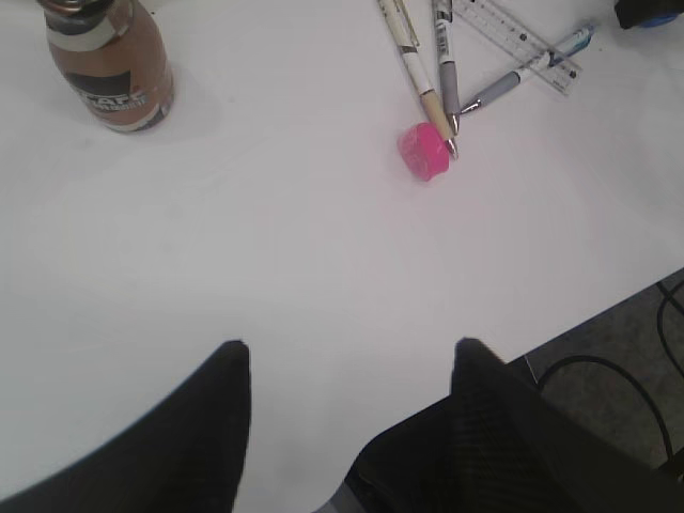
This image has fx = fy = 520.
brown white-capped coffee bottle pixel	108,59
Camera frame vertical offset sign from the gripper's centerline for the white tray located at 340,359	not in view
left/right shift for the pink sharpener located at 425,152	right 53 millimetres
